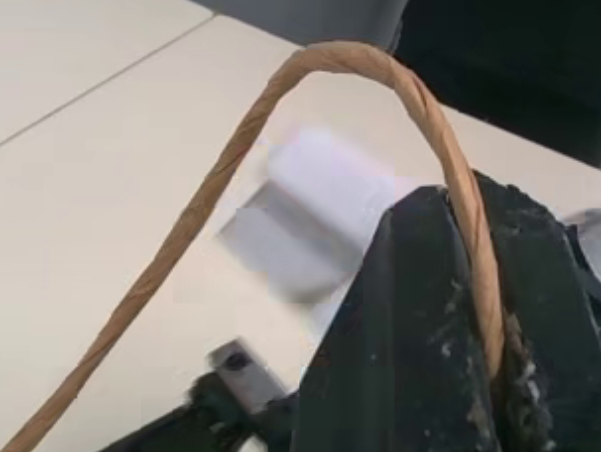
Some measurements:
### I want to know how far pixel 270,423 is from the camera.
around 172 millimetres

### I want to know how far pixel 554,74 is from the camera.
around 966 millimetres

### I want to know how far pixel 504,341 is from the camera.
around 65 millimetres

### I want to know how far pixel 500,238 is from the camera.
around 74 millimetres

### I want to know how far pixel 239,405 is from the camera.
around 179 millimetres

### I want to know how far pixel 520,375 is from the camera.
around 61 millimetres

